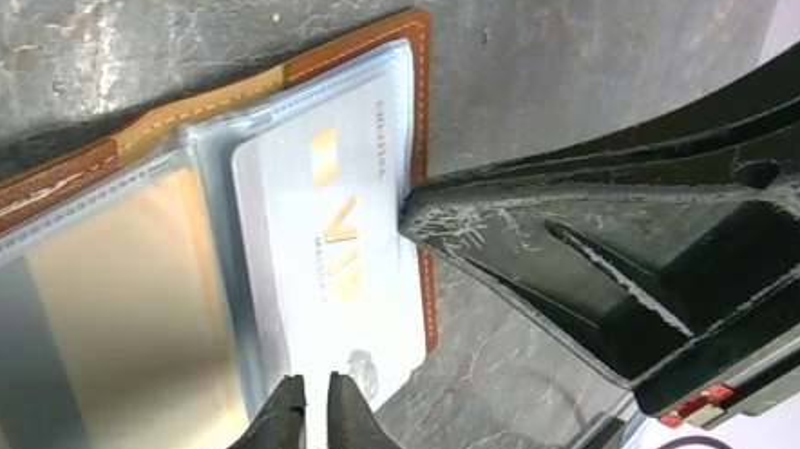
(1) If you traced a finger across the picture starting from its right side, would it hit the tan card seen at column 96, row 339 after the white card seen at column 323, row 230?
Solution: yes
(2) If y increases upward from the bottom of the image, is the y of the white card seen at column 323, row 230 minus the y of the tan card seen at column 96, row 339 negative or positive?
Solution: positive
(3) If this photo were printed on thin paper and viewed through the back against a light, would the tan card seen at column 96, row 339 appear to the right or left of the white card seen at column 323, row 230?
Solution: right
